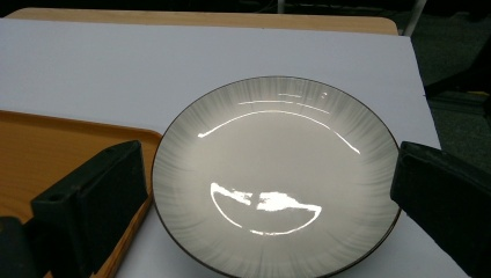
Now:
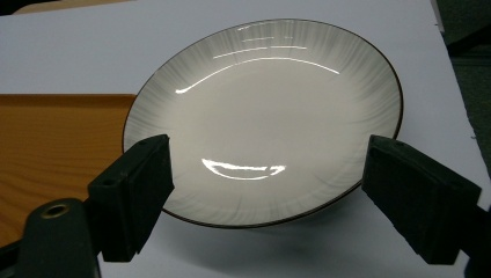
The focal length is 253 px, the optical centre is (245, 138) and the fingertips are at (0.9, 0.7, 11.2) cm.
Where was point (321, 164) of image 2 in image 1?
[333, 223]
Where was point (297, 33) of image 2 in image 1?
[310, 92]
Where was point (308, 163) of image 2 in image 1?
[321, 221]
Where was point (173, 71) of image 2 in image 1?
[194, 114]
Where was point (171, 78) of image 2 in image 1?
[193, 120]
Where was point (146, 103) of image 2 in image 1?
[168, 144]
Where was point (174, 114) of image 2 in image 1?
[194, 156]
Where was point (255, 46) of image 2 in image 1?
[271, 99]
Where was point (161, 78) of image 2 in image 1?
[184, 120]
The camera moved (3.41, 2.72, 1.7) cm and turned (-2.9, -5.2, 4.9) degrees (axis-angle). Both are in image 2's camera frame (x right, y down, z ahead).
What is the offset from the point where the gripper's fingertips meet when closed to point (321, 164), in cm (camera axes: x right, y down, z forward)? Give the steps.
In image 1: (333, 223)
Lens distortion: small
Corrected for the turn = (333, 223) rotated by (2.9, 5.2, -4.9) degrees = (365, 203)
Parallax in x = 365 − 321 = 44 px
Pixels from centre = 365 − 245 = 120 px
Depth = (focal length × move right − pixels from centre × move ahead) ÷ parallax = (253 × 3.41 − 120 × 1.7) ÷ 44 = (862.73 − 204) ÷ 44 = 658.73 ÷ 44 = 15.0 cm
Right of the camera = (x − centre x) × depth ÷ focal length = (321 − 245) × 15.0 ÷ 253 = 4.5 cm
Down from the camera = (y − centre y) × depth ÷ focal length = (164 − 138) × 15.0 ÷ 253 = 1.5 cm
From the fingertips = (right, down, depth) − fingertips = (4.5, 1.5, 15.0) − (0.9, 0.7, 11.2) = (3.6, 0.8, 3.8) cm
Would the fingertips close on that exact spot? no
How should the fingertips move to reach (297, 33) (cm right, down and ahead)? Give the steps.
In image 1: (310, 92)
Lens distortion: small
Corrected for the turn = (310, 92) rotated by (2.9, 5.2, -4.9) degrees = (331, 71)
Parallax in y = 71 − 33 = 38 px
Pixels from centre = 71 − 138 = -67 px
Depth = (focal length × move down − pixels from centre × move ahead) ÷ parallax = (253 × 2.72 − (-67) × 1.7) ÷ 38 = (688.16 − (-113.9)) ÷ 38 = 802.06 ÷ 38 = 21.1 cm
Right of the camera ≈ 4.4 cm
Down from the camera ≈ -8.9 cm
From the fingertips = (right, down, depth) − fingertips = (4.4, -8.9, 21.1) − (0.9, 0.7, 11.2) = (3.5, -9.6, 9.9) cm
Would the fingertips close on that exact spot? no
